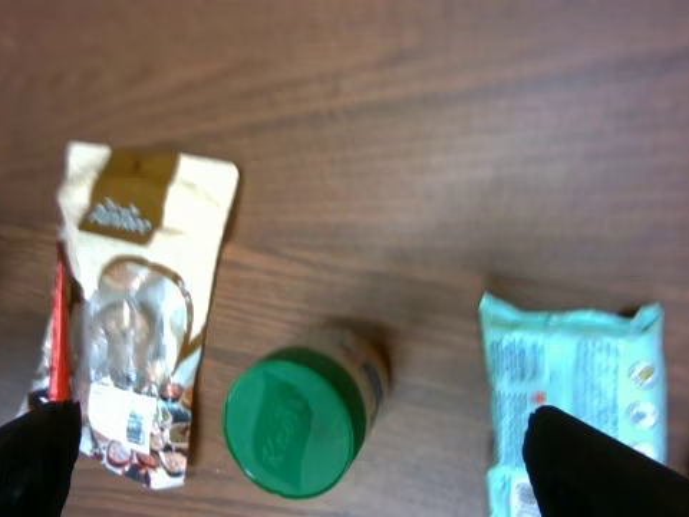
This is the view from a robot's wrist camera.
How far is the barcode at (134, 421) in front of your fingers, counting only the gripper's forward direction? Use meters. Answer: 0.167 m
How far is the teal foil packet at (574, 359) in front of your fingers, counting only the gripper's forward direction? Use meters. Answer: 0.108 m
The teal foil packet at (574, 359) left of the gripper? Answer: no
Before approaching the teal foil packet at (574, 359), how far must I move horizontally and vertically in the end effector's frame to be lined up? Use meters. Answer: 0.127 m to the right / 0.064 m down
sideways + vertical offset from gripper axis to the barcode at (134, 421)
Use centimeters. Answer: 11.7 cm to the left / 16.1 cm down
